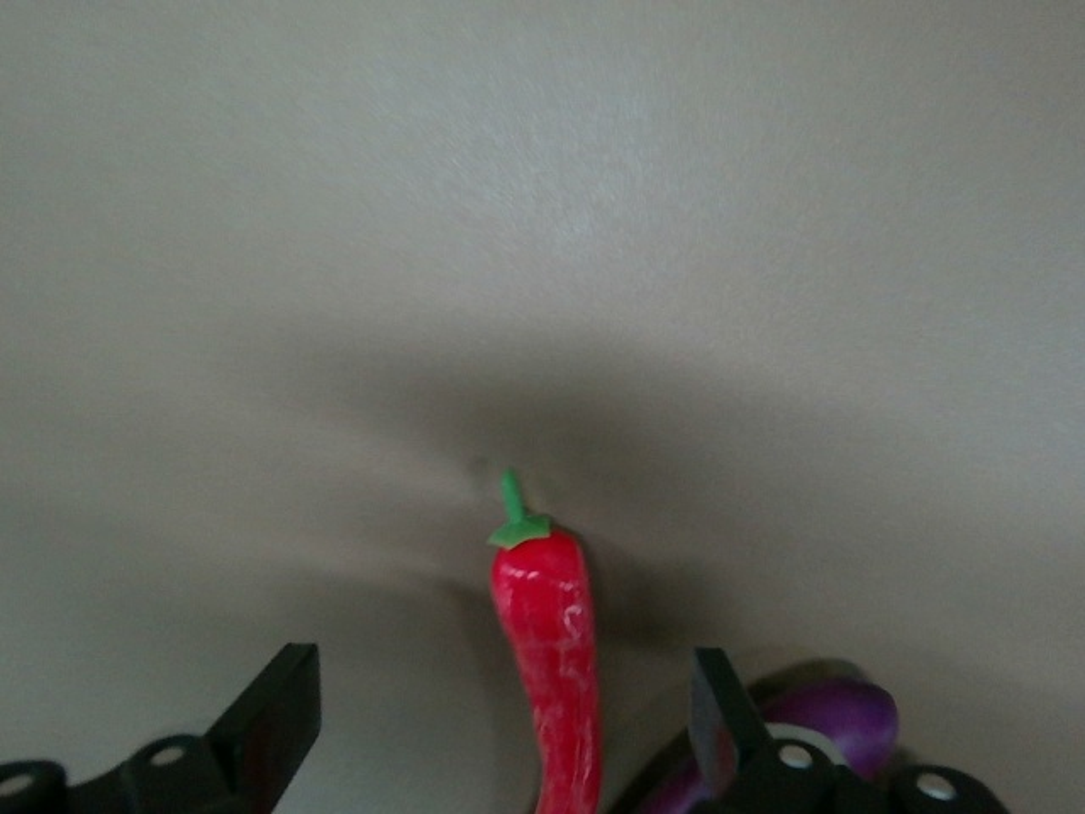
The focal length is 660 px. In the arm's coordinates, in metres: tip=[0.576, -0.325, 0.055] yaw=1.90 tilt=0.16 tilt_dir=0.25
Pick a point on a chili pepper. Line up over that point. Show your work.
Chili pepper: at (546, 670)
Going straight down, the gripper lands at: (517, 574)
Gap right in the picture ~ 0.009 m
Gap up in the picture ~ -0.032 m
Picture right, in the arm's axes = (cos(yaw), sin(yaw)) = (cos(1.90), sin(1.90)) = (-0.323, 0.946)
Picture up, in the arm's axes = (-sin(yaw), cos(yaw)) = (-0.946, -0.323)
Move = gap right * picture right + gap up * picture up = 0.009 * (-0.323, 0.946) + (-0.032) * (-0.946, -0.323) = (0.027, 0.019) m
New position = tip + move = (0.576, -0.325) + (0.027, 0.019) = (0.603, -0.306) m
Length of the move = sqrt(0.027**2 + 0.019**2) = 0.033 m
Lined up before the move (within 0.02 m)? 0.033 >= 0.02, so no
